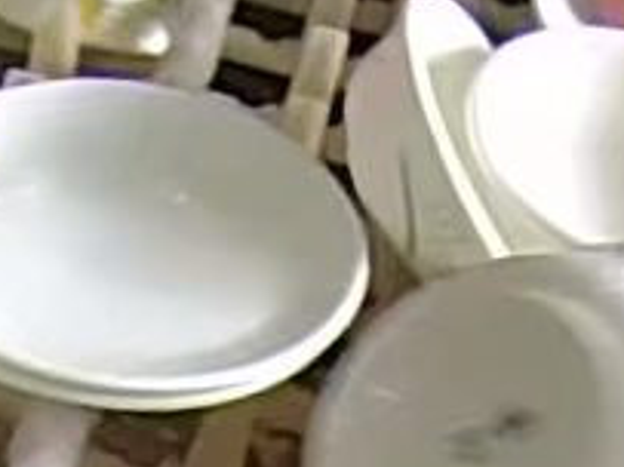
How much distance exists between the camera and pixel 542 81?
64.8cm

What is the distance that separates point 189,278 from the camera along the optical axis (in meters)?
0.582

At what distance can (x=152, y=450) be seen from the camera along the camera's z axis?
605 millimetres

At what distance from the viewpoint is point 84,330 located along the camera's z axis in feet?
1.829

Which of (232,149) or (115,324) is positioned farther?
(232,149)

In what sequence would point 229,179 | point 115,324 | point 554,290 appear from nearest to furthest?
1. point 554,290
2. point 115,324
3. point 229,179

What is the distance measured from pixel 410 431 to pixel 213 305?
223 millimetres

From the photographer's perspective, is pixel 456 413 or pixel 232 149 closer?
pixel 456 413

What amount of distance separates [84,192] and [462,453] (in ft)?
0.904

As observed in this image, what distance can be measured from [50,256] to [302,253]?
0.081 m

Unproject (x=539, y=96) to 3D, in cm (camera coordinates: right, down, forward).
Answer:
(7.8, -4.7, 64.1)

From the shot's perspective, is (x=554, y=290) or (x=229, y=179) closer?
(x=554, y=290)

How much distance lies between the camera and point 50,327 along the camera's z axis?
554mm

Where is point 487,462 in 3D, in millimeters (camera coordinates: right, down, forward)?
(33, 42, 349)

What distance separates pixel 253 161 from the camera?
628 mm

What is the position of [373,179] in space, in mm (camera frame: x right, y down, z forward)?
(20, -17, 599)

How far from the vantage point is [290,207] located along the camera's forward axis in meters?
0.612

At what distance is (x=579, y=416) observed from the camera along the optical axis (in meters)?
0.337

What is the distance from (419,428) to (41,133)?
0.289 meters

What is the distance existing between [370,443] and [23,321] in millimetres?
211

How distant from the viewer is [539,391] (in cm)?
34.7

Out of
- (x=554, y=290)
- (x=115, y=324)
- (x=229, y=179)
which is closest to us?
(x=554, y=290)

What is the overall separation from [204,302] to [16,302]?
58mm
